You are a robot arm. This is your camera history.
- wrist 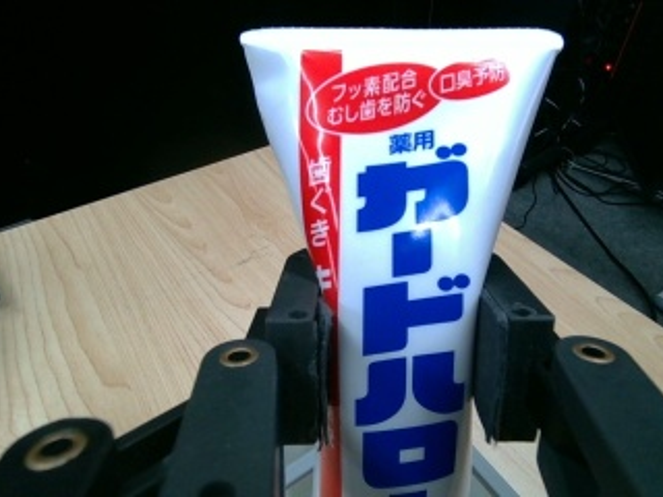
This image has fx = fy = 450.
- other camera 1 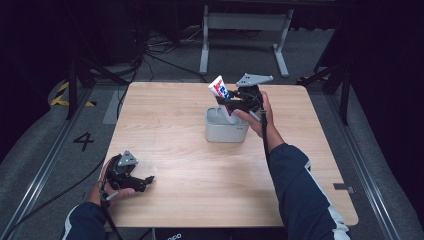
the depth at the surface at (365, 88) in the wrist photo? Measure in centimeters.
7.1
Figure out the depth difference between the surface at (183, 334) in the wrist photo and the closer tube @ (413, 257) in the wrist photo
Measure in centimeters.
25.4
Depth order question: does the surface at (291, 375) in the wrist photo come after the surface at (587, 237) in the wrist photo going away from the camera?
No
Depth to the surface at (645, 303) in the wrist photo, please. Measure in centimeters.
118.0
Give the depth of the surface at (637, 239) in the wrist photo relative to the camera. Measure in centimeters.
136.6
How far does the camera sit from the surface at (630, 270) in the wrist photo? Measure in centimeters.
126.9
